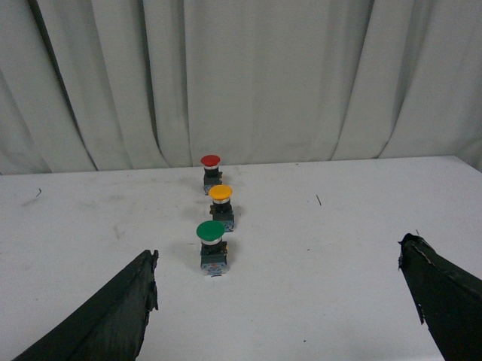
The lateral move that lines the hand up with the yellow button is 0.041 metres to the left.
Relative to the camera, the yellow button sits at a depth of 0.480 metres.
